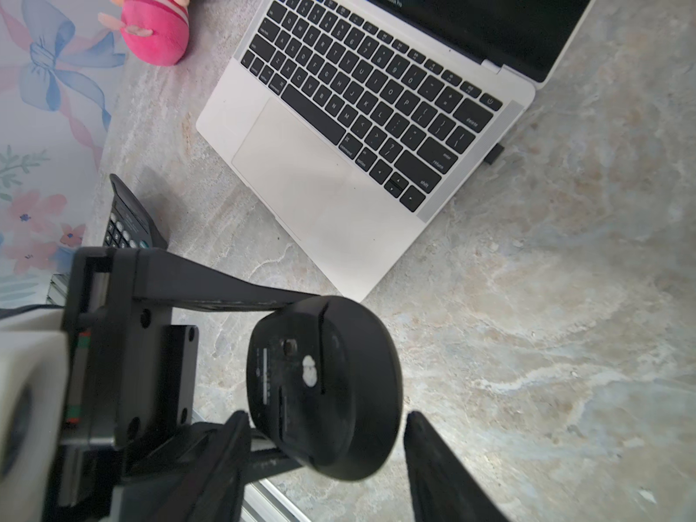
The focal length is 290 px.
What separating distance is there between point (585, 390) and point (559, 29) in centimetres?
24.0

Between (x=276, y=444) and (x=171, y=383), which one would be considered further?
(x=171, y=383)

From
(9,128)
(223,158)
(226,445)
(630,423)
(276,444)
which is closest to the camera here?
(226,445)

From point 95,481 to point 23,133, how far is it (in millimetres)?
576

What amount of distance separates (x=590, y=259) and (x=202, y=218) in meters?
0.39

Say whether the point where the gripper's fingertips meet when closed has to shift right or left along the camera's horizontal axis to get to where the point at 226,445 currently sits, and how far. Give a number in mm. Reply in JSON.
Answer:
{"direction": "left", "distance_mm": 27}

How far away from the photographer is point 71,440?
9.7cm

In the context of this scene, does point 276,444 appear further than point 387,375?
Yes

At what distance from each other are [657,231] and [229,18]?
0.47 m

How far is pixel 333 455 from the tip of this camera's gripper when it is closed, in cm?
0.7

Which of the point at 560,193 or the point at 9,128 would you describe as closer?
the point at 560,193

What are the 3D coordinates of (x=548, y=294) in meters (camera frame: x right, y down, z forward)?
(0.148, 0.023, 0.228)

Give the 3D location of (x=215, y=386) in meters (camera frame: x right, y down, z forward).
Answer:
(-0.160, 0.141, 0.342)

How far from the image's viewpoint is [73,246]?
1.688 ft

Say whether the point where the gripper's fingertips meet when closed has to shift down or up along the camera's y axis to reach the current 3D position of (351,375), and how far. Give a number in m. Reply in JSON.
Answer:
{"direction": "up", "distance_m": 0.018}

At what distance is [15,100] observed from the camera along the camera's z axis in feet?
1.32

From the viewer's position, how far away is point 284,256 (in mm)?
315

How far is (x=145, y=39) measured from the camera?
344 mm

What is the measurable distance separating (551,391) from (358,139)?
0.820ft

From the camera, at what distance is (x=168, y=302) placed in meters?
0.12

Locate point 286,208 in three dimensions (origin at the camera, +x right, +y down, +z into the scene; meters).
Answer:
(-0.068, -0.053, 0.309)

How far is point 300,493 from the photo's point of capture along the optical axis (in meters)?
0.29

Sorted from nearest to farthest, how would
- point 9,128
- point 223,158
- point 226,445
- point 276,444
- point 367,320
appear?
1. point 226,445
2. point 367,320
3. point 276,444
4. point 223,158
5. point 9,128

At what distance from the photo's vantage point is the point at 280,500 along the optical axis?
0.30 metres

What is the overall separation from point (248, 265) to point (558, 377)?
0.986 ft

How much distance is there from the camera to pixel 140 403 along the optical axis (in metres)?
0.12

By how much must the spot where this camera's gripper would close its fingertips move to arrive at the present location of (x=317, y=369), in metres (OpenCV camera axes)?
(-0.006, -0.015, 0.007)
